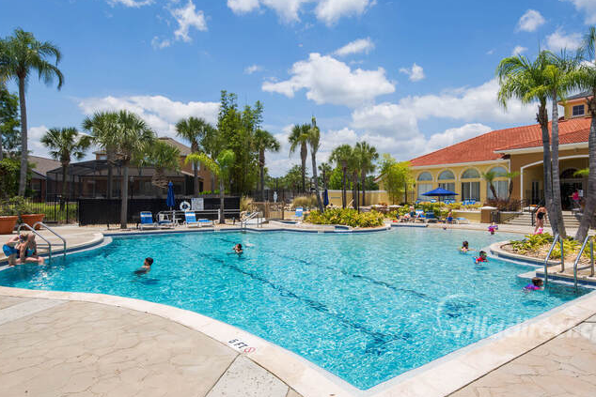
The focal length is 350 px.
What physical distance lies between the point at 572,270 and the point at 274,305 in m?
6.70

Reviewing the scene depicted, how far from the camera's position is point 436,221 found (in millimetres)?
21942

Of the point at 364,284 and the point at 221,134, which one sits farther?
the point at 221,134

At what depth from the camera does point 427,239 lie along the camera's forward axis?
15.5 meters

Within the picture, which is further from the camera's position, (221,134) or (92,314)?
(221,134)

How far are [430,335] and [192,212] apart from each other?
16.1 m

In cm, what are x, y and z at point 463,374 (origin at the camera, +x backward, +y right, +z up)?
(-310, 152, -160)

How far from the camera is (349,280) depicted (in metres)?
8.80

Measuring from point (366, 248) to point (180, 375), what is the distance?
11.0 m

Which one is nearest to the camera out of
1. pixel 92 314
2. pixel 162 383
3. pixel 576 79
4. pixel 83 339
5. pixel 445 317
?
pixel 162 383

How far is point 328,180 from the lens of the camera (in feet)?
254

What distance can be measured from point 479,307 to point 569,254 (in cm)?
484

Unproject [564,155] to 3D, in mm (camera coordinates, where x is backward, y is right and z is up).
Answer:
(-22681, 18112, 2925)

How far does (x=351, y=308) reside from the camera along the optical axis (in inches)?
265

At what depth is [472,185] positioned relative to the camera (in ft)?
99.3

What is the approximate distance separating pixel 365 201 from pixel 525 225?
20904mm

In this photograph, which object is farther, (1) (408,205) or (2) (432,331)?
(1) (408,205)

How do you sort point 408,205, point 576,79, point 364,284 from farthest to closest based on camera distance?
point 408,205 > point 576,79 > point 364,284

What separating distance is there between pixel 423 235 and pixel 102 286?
13902mm

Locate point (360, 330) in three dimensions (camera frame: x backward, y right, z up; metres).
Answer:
(-5.65, 1.03, -2.17)

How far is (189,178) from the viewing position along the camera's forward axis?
34621mm

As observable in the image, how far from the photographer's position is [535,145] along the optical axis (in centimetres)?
2318

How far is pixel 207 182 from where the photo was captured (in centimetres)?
4421
